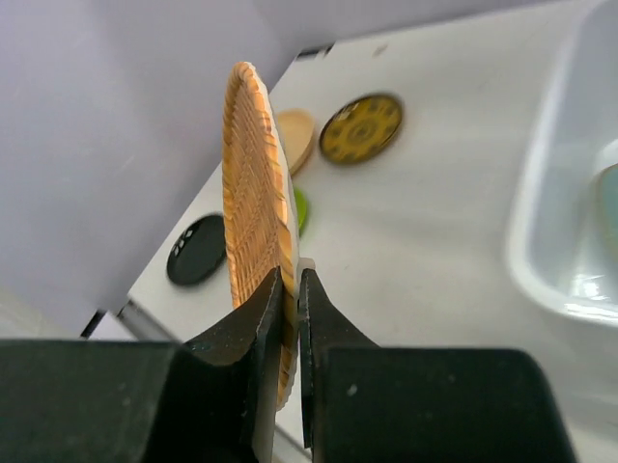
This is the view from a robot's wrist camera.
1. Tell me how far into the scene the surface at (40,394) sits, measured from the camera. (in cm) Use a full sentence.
The range from the camera to the surface at (40,394) is 3.1 cm.
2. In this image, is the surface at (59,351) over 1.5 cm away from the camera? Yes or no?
Yes.
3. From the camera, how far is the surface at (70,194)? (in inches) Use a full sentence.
From the lens, the surface at (70,194) is about 26.9 in away.
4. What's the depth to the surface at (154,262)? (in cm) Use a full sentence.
Looking through the camera, the surface at (154,262) is about 75.7 cm away.
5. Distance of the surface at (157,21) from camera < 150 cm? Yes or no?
Yes.
